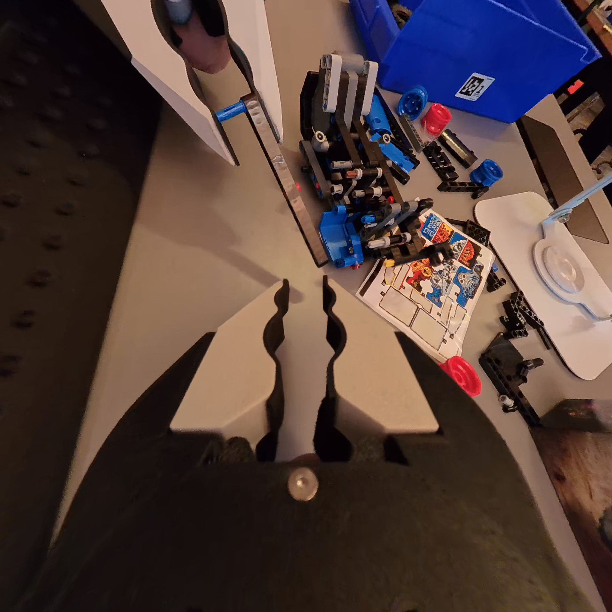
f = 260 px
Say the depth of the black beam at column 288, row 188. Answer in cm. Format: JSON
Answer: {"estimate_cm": 15.0}
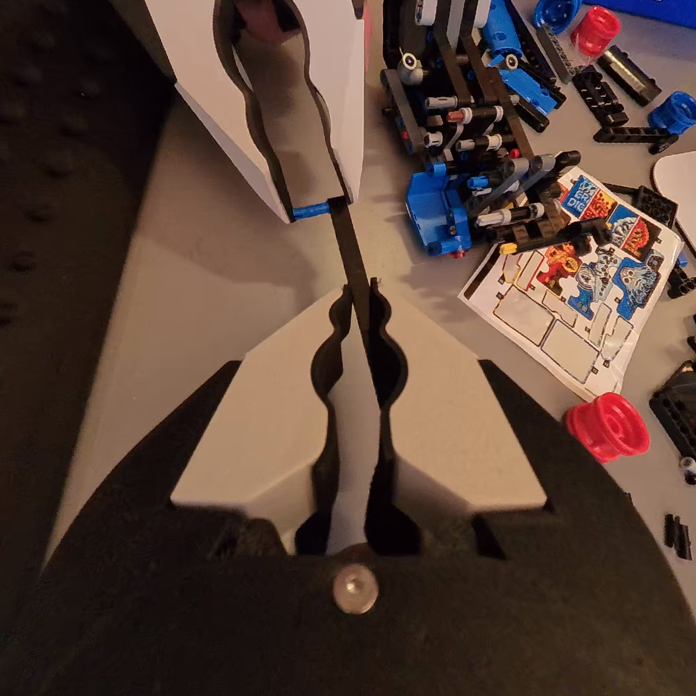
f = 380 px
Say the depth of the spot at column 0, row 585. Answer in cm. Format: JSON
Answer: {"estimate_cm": 12.8}
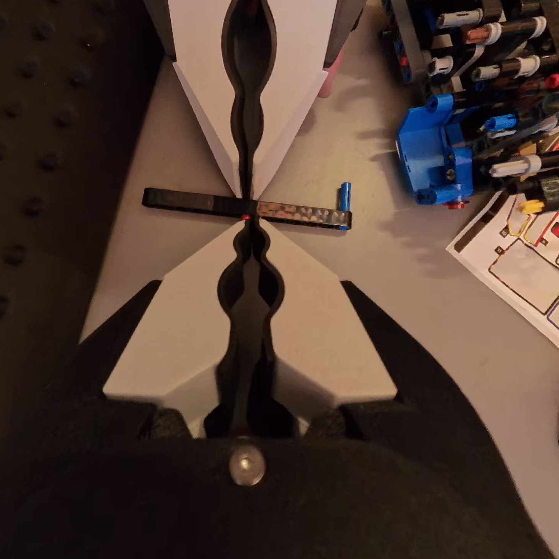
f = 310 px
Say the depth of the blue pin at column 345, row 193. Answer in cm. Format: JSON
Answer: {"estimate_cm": 15.6}
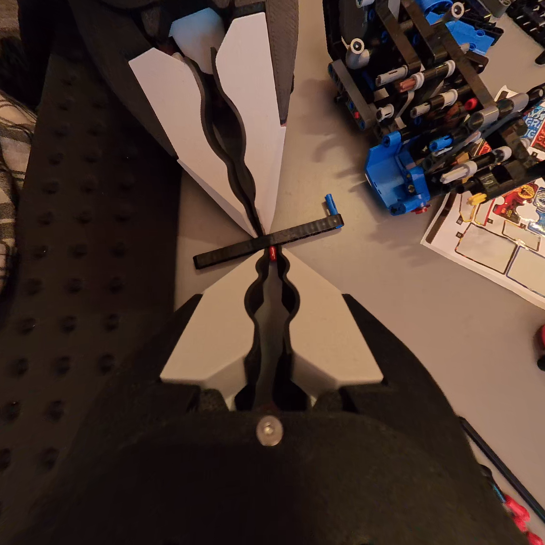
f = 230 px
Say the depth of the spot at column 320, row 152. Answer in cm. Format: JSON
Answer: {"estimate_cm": 17.2}
